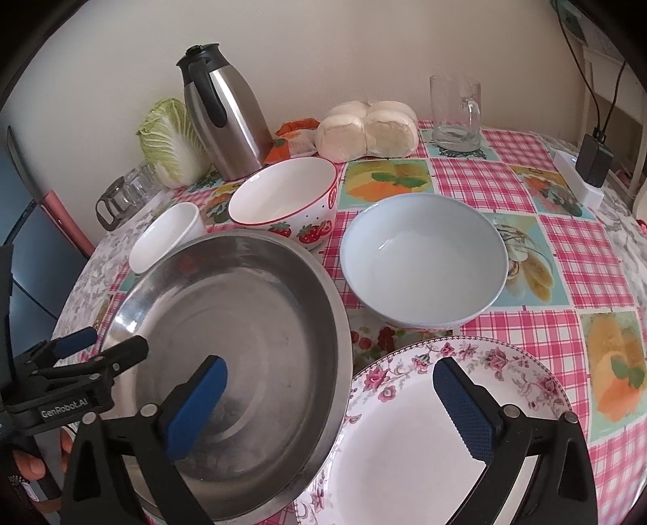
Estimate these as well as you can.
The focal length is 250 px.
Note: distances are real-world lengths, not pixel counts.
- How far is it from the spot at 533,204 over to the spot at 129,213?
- Approximately 33.4 inches.
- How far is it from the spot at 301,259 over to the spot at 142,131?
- Approximately 19.0 inches.
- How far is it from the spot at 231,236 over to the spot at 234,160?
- Approximately 10.8 inches.
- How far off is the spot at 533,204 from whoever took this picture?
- 8.4 inches from the camera.
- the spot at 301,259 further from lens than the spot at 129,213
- no
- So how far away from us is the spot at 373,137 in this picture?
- It's roughly 11.7 inches from the lens.
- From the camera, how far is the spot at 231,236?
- Around 7.8 inches.
